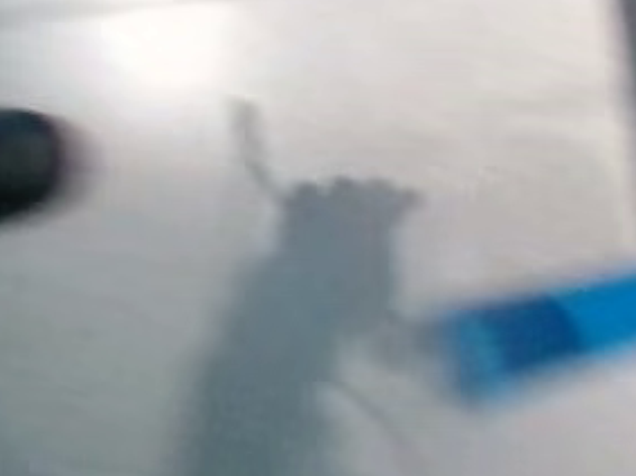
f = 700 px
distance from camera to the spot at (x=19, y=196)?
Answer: 45.0 centimetres
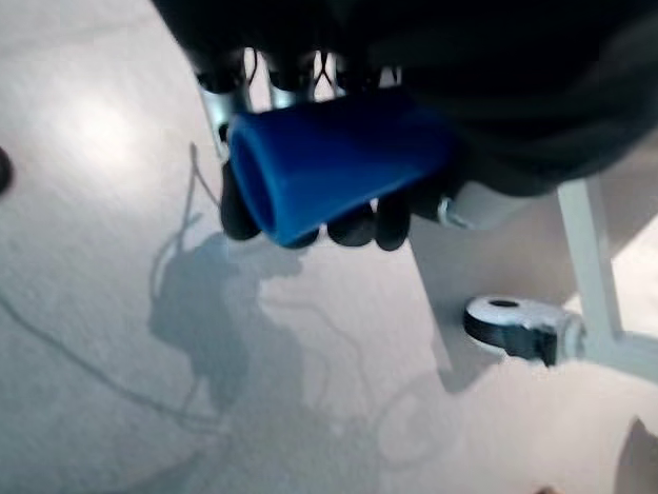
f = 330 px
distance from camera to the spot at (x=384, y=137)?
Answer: 9.1 centimetres
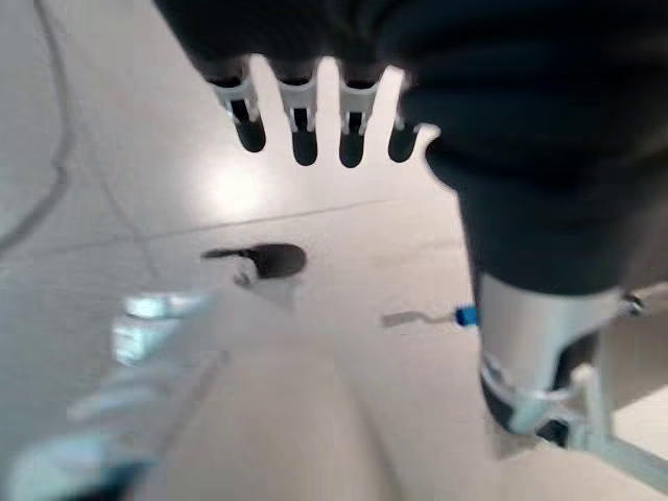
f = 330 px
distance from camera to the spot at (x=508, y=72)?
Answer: 8.4 centimetres
